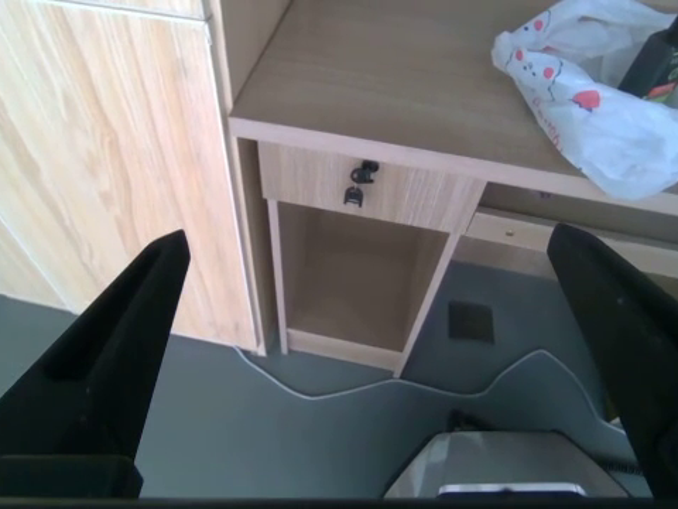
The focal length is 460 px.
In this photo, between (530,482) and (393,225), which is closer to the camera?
(530,482)

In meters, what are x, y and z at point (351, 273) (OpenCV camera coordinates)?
(0.025, 0.047, 1.091)

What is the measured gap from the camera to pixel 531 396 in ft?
3.495

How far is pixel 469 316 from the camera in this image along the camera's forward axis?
1166 mm

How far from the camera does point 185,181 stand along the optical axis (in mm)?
629

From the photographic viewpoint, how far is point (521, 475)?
27.29 inches

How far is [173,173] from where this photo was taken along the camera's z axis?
0.621 m

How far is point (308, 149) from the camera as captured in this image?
21.95 inches

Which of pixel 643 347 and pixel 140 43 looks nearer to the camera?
pixel 643 347

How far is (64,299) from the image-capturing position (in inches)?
37.72

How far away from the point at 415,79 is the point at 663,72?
280mm

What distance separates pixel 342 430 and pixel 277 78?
728 millimetres

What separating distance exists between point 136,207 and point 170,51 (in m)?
0.278

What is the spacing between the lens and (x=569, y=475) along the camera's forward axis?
0.713m

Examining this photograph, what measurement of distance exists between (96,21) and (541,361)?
3.608 feet

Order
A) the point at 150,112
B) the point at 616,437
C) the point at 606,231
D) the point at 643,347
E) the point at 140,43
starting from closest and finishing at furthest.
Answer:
1. the point at 643,347
2. the point at 140,43
3. the point at 150,112
4. the point at 606,231
5. the point at 616,437

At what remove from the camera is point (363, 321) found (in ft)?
3.332

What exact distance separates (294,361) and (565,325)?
69.0 centimetres

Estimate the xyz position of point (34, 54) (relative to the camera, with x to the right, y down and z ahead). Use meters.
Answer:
(-0.344, -0.226, 0.511)

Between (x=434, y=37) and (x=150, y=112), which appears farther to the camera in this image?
(x=434, y=37)

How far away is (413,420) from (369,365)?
152 millimetres

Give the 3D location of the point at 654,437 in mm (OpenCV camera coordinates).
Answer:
(61, 36, 91)

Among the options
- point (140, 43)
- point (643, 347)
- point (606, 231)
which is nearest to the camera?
point (643, 347)
